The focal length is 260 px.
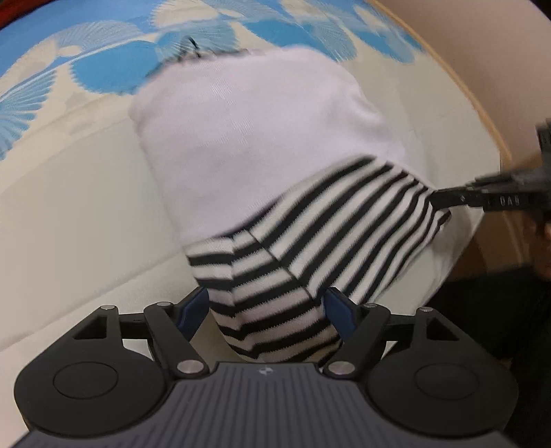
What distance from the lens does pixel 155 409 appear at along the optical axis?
4.1 cm

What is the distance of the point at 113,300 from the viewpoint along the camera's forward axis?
0.561 feet

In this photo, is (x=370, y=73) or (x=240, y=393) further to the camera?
(x=370, y=73)

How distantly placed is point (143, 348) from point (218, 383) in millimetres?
149

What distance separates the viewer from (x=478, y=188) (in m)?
0.232

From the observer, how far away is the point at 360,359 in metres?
0.062

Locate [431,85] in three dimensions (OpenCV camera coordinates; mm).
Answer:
(418, -370, 521)

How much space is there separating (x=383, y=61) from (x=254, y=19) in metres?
0.300

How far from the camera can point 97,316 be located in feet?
0.253

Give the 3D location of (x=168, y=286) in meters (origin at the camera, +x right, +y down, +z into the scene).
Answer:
(-0.086, 0.050, 0.190)

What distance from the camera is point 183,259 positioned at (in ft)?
0.664

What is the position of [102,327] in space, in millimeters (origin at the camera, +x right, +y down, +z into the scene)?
(-66, 39, 76)

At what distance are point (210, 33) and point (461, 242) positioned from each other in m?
0.530

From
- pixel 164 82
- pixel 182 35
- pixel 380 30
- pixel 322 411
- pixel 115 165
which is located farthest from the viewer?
pixel 380 30

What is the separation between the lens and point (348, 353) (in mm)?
66

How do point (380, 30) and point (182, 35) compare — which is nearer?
point (182, 35)

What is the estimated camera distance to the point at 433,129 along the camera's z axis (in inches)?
16.54

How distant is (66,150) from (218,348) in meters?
0.248

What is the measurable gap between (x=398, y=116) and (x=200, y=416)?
47.1 centimetres

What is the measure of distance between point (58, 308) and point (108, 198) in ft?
0.356

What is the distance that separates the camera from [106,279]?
0.174 m

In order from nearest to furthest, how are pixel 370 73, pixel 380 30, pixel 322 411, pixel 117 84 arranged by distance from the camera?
pixel 322 411
pixel 117 84
pixel 370 73
pixel 380 30

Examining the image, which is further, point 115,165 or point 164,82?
point 115,165
